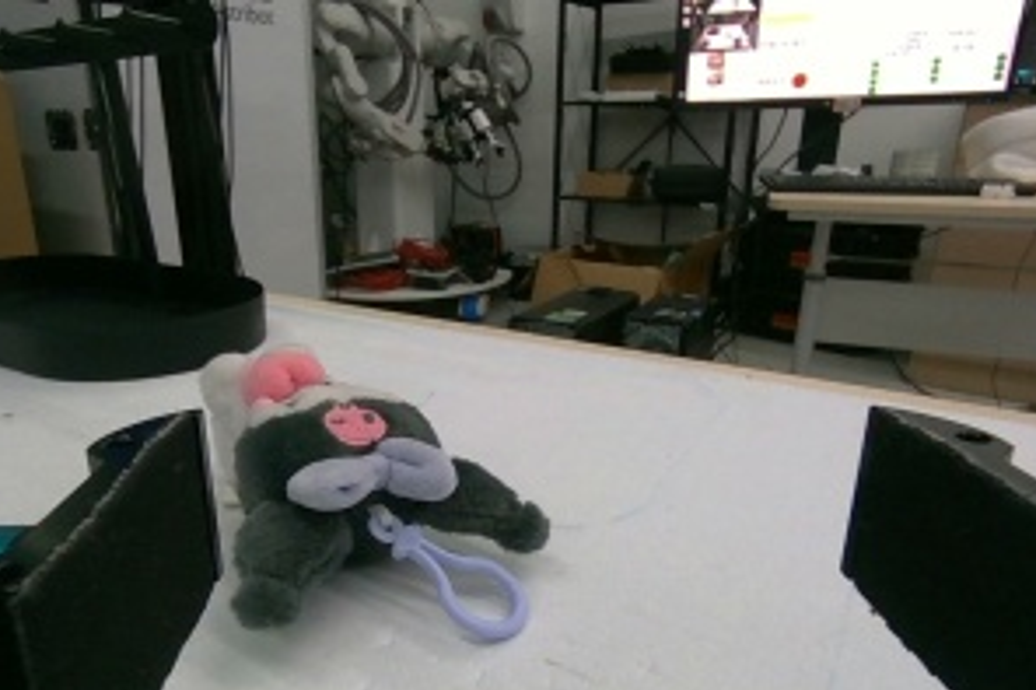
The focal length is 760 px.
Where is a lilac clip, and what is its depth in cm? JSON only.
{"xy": [404, 534], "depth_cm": 21.7}
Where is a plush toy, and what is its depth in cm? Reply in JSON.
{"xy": [344, 471], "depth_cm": 21.0}
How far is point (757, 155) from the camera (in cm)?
288.0
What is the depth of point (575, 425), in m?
0.352
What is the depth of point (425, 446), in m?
0.224
